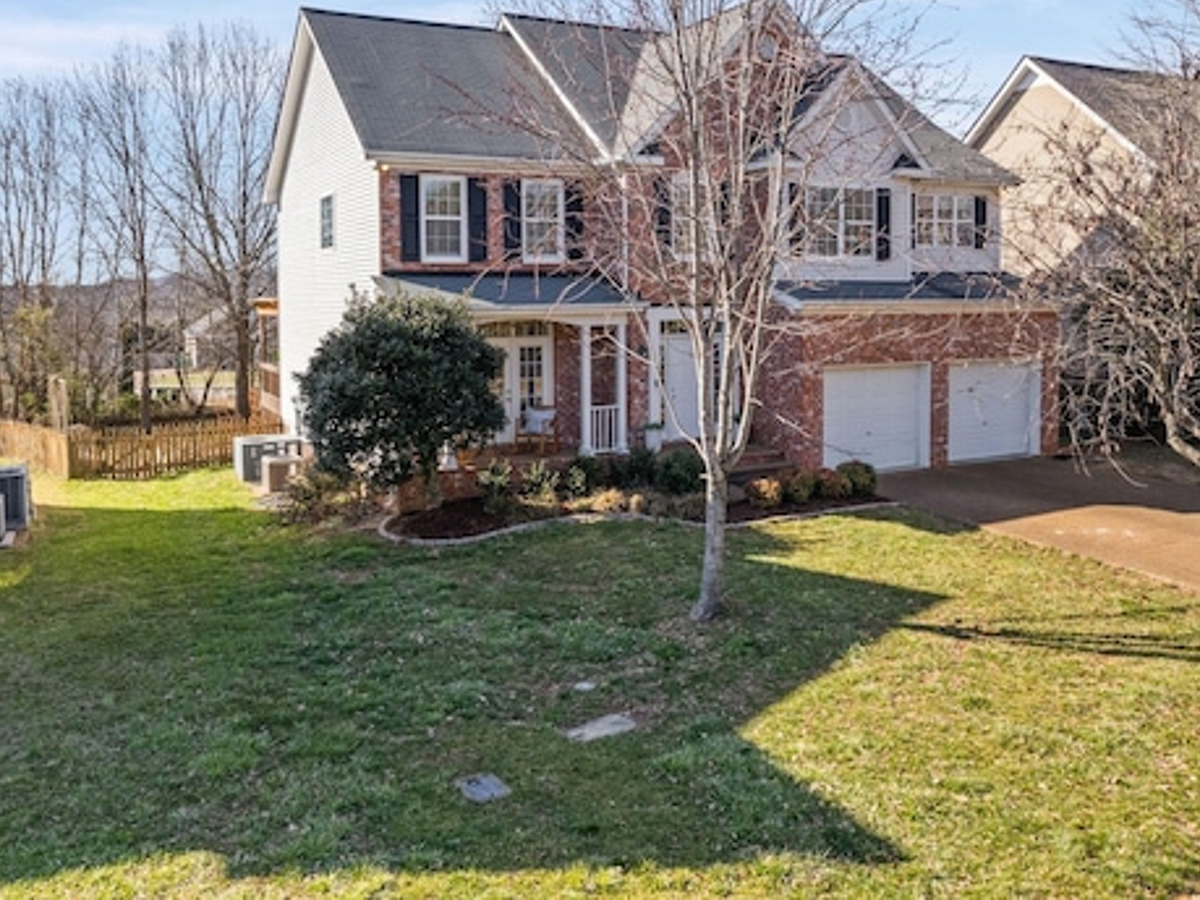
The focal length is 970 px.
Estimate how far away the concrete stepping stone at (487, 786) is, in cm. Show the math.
Edges: (460, 793), (507, 783)
Actual span ~ 30.9 cm
Span in the image = sqrt((507 - 460)**2 + (793 - 783)**2) = 48 px
Depth = focal length * actual span / span in the image = 970 * 30.9 / 48 = 624.4 cm
